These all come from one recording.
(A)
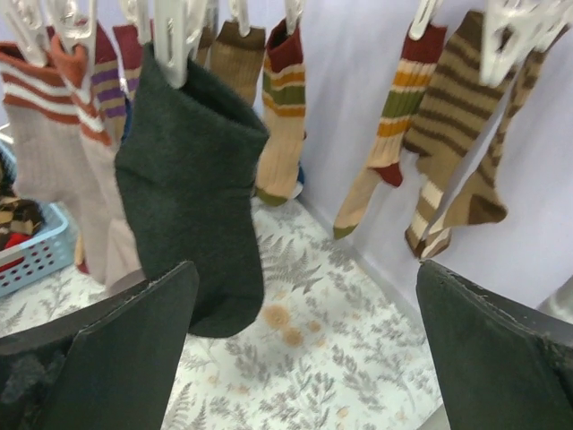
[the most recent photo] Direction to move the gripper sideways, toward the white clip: left.
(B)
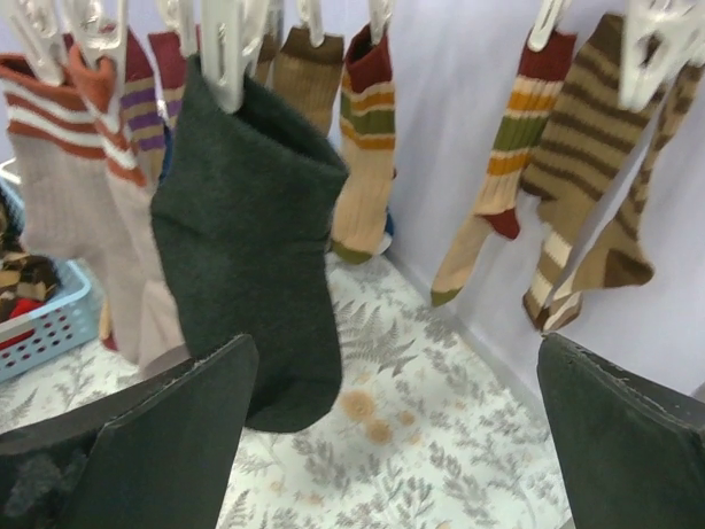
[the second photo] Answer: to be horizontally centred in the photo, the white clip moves right.
